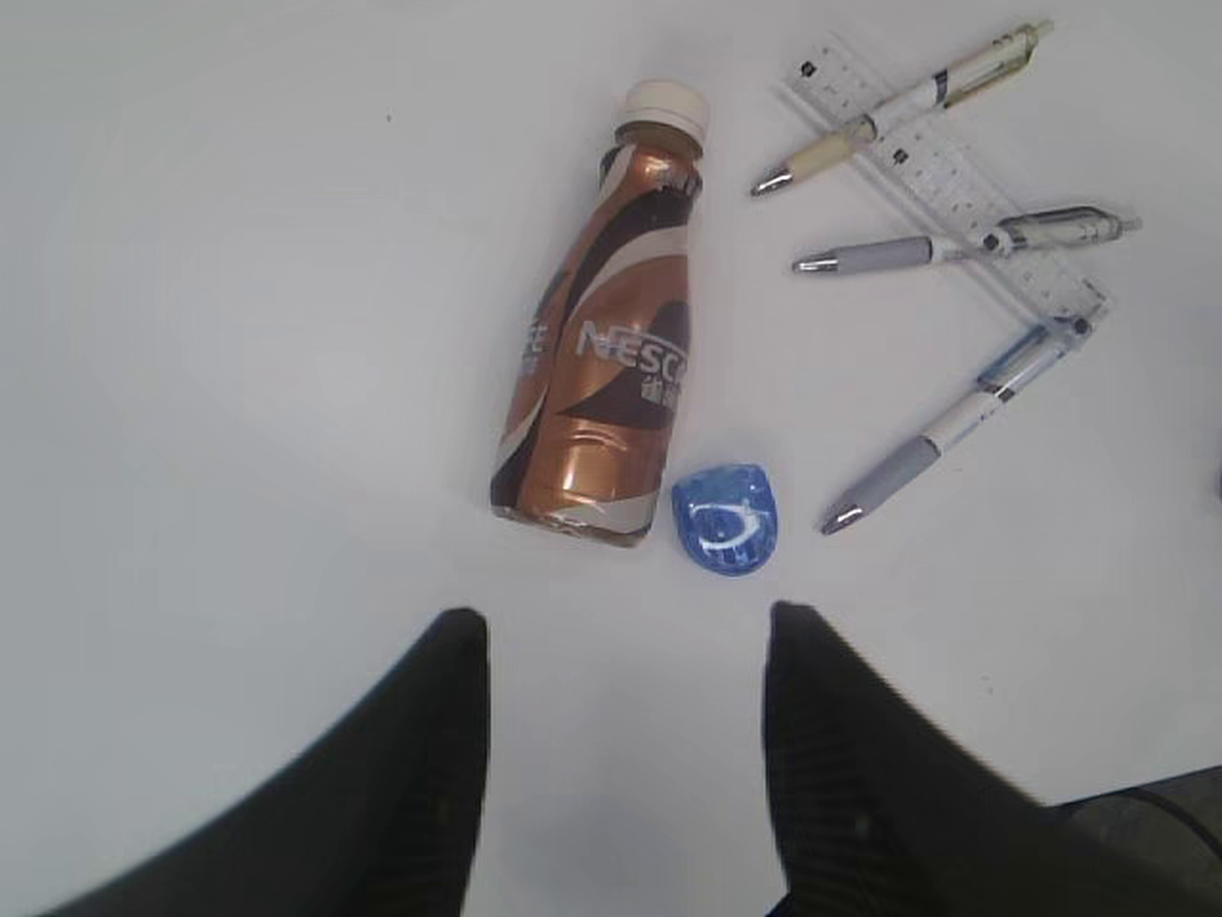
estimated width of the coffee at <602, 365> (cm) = 5.2
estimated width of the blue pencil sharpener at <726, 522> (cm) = 3.8
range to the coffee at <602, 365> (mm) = 307
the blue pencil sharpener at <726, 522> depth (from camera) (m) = 0.347
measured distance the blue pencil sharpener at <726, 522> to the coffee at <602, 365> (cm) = 8.2
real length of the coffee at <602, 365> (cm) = 16.4
